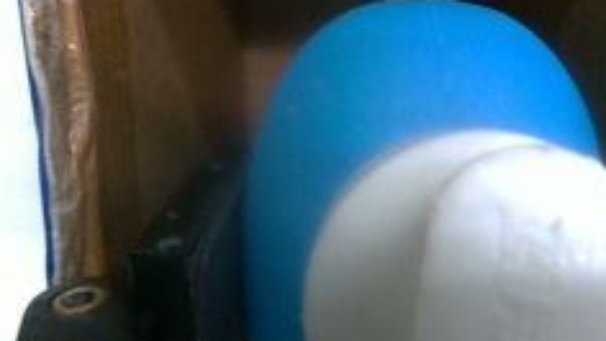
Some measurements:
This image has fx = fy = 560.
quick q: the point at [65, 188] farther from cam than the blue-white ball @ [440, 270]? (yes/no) Yes.
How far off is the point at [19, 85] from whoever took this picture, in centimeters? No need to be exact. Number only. 26
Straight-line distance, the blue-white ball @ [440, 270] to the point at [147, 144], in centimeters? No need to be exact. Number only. 5
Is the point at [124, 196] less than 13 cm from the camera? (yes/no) Yes.
